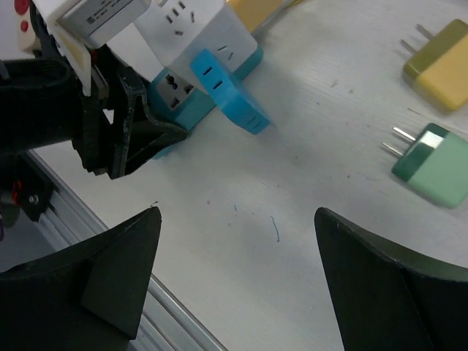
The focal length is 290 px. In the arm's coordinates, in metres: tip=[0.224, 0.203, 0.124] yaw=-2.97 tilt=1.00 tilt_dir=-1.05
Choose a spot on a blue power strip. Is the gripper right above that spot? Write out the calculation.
Blue power strip: at (199, 104)
Going straight down, the gripper lands at: (300, 204)
Error right in the image ≈ -0.086 m
Error up in the image ≈ 0.093 m
Image right, in the arm's axes = (cos(yaw), sin(yaw)) = (cos(-2.97), sin(-2.97)) = (-0.985, -0.171)
Image up, in the arm's axes = (-sin(yaw), cos(yaw)) = (0.171, -0.985)
Move = error right * image right + error up * image up = -0.086 * (-0.985, -0.171) + 0.093 * (0.171, -0.985) = (0.101, -0.077) m
New position = tip + move = (0.224, 0.203) + (0.101, -0.077) = (0.325, 0.126) m
Distance to move = sqrt(0.101^2 + (-0.077)^2) = 0.127 m
Lined up (within 0.02 m)? 0.127 >= 0.02, so no
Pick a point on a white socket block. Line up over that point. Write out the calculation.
White socket block: at (178, 28)
Going straight down, the gripper lands at: (300, 204)
Error right in the image ≈ -0.051 m
Error up in the image ≈ 0.120 m
Image right, in the arm's axes = (cos(yaw), sin(yaw)) = (cos(-2.97), sin(-2.97)) = (-0.985, -0.171)
Image up, in the arm's axes = (-sin(yaw), cos(yaw)) = (0.171, -0.985)
Move = error right * image right + error up * image up = -0.051 * (-0.985, -0.171) + 0.120 * (0.171, -0.985) = (0.071, -0.109) m
New position = tip + move = (0.224, 0.203) + (0.071, -0.109) = (0.295, 0.094) m
Distance to move = sqrt(0.071^2 + (-0.109)^2) = 0.130 m
Lined up before the move (within 0.02 m)? 0.130 >= 0.02, so no
